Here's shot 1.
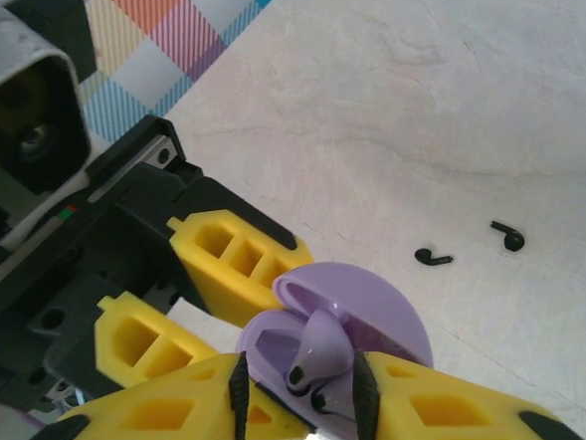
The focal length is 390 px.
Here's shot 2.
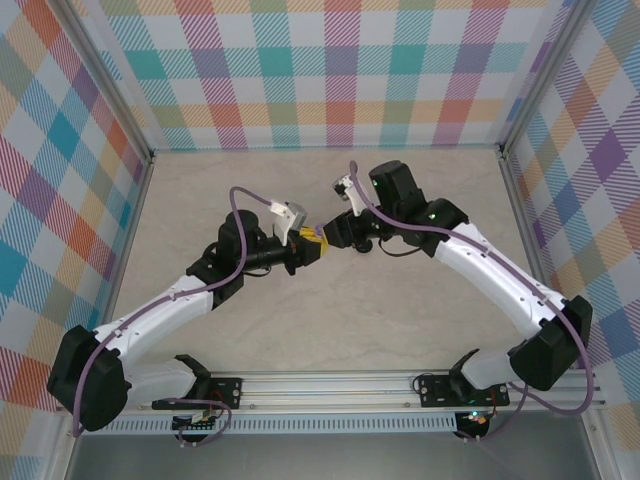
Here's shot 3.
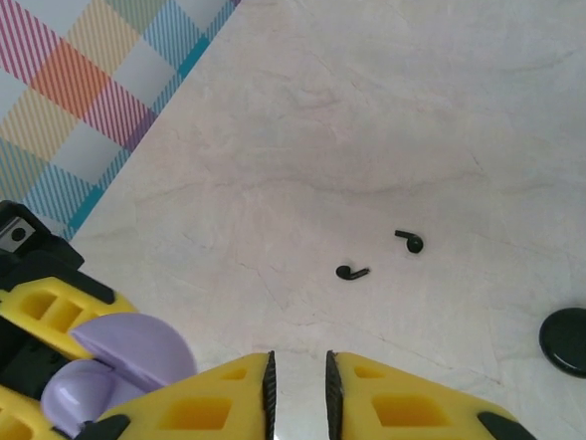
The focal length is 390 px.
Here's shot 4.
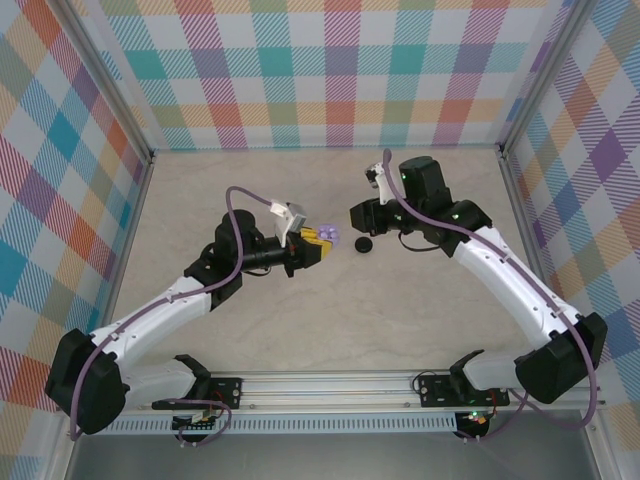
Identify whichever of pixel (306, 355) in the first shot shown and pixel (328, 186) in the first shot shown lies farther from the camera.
Pixel (328, 186) in the first shot shown
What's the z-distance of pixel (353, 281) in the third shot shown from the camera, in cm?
~39.2 cm
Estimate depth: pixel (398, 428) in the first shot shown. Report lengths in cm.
~5.9 cm
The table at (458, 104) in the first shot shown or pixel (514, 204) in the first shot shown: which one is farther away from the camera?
The table at (458, 104) in the first shot shown
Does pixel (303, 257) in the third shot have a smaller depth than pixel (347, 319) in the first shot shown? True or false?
False
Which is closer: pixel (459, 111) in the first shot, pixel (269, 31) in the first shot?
Pixel (459, 111) in the first shot
